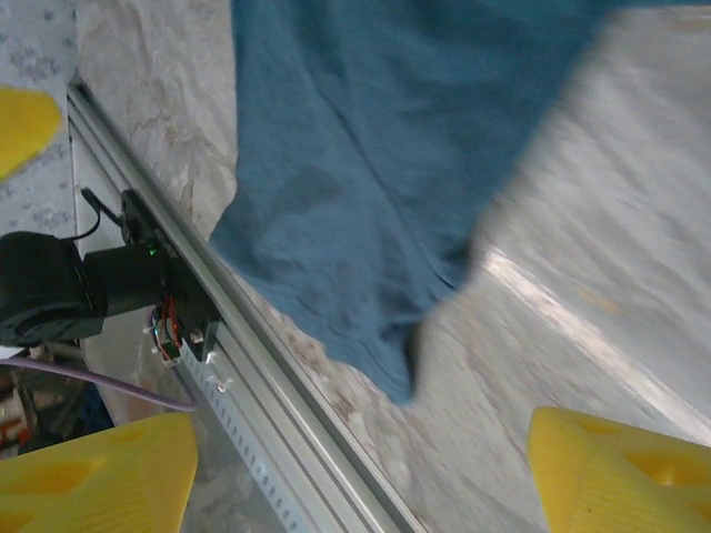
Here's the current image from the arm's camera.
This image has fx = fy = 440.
distance camera to the blue t-shirt at (378, 167) (cm): 19
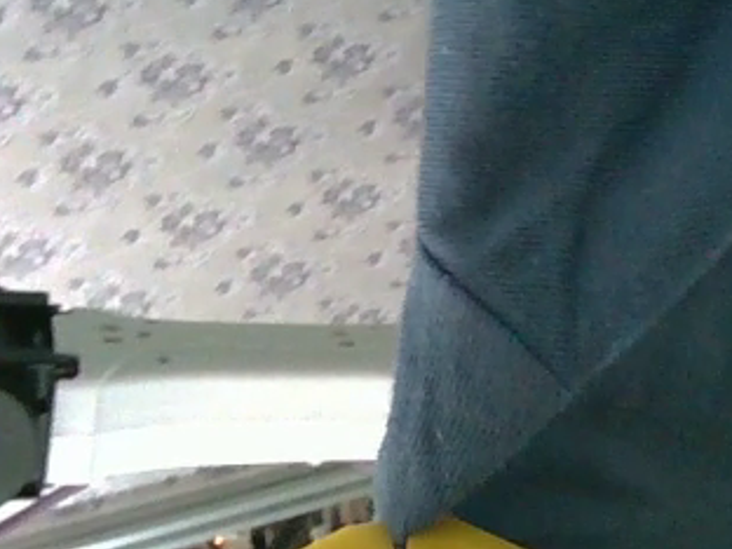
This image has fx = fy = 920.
distance camera to point (109, 31) (cm): 63
